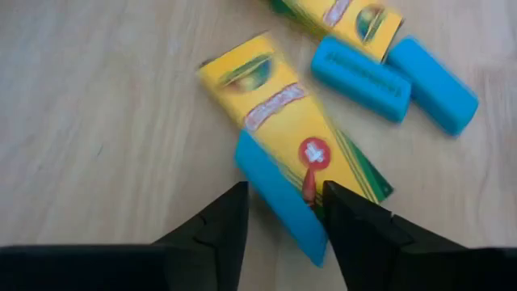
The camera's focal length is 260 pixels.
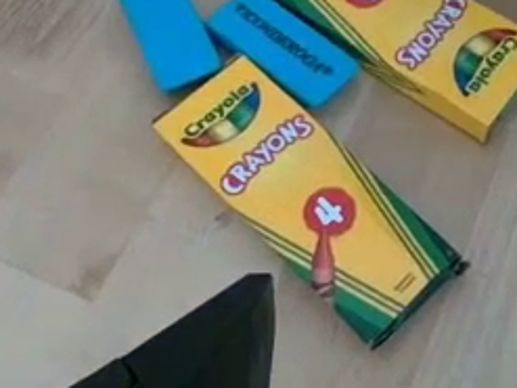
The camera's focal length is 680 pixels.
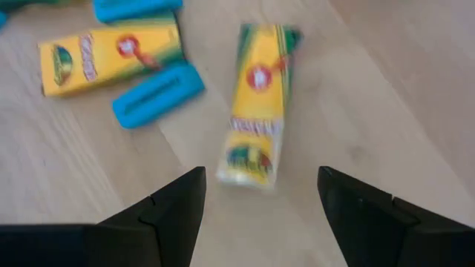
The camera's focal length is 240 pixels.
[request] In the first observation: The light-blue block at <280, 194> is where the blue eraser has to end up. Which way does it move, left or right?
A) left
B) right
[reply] A
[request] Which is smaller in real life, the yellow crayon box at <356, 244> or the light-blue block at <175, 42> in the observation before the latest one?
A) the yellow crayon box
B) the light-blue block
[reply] B
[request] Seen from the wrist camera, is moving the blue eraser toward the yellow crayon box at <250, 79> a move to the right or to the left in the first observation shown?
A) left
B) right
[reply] A
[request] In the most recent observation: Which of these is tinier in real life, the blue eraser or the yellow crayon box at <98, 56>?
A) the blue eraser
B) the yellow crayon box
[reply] A
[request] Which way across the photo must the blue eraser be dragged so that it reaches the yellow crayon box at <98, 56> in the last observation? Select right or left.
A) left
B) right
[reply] A
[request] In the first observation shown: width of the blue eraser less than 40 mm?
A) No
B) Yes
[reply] B
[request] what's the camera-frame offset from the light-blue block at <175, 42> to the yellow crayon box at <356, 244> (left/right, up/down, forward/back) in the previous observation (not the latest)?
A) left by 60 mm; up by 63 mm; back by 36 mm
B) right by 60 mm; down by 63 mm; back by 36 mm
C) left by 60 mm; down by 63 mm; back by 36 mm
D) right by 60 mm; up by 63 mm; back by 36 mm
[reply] B
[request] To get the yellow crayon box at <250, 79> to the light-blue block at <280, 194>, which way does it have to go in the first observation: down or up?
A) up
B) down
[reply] B
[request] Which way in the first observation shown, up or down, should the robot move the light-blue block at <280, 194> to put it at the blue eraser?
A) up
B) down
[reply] A
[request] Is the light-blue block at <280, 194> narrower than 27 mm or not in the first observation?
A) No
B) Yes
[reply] B
